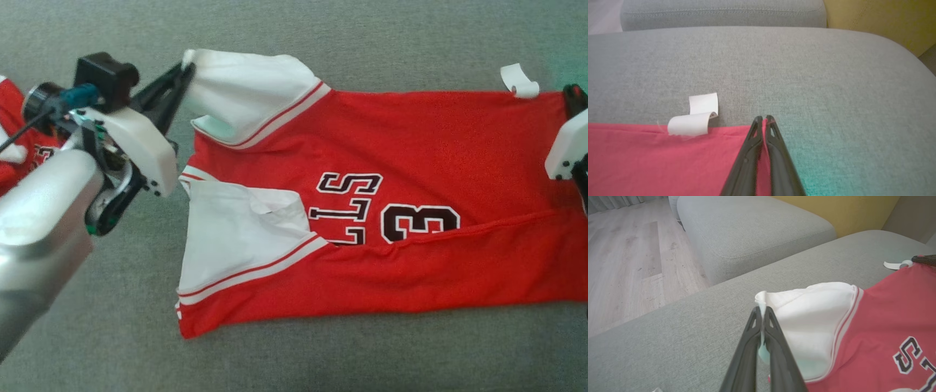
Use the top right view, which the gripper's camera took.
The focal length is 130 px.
- the curled white label at x=692, y=122 z distance from camera (cm): 10.5
- line length the spot at x=899, y=76 to the curled white label at x=692, y=122 (cm): 25.5
- nearer to lens (the spot at x=719, y=80 / the spot at x=624, y=146): spot at x=624, y=146
- farther target (the spot at x=856, y=91, the spot at x=621, y=35): spot at x=621, y=35
- the spot at x=841, y=68 rearward offset from the spot at x=616, y=153 (cm): 7.1
- the spot at x=899, y=76 range from camera (cm): 17.3
- 3D dist the spot at x=621, y=35 to the spot at x=841, y=68 (cm): 32.8
- direct distance the spot at x=616, y=153–the spot at x=856, y=91 (cm): 23.0
